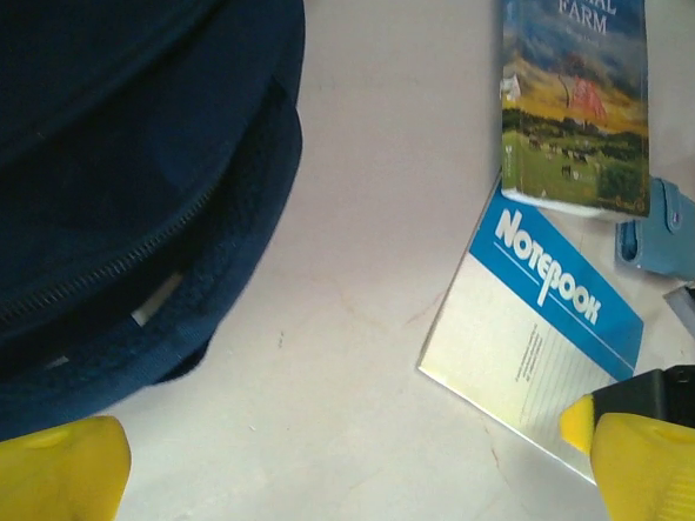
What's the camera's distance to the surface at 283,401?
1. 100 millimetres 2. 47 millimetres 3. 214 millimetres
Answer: 3. 214 millimetres
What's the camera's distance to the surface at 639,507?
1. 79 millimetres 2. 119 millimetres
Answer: 1. 79 millimetres
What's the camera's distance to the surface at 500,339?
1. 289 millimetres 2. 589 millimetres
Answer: 1. 289 millimetres
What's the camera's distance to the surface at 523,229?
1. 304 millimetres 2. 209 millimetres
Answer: 1. 304 millimetres
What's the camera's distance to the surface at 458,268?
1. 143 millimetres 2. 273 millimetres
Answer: 2. 273 millimetres
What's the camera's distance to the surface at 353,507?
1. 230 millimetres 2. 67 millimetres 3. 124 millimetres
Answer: 1. 230 millimetres
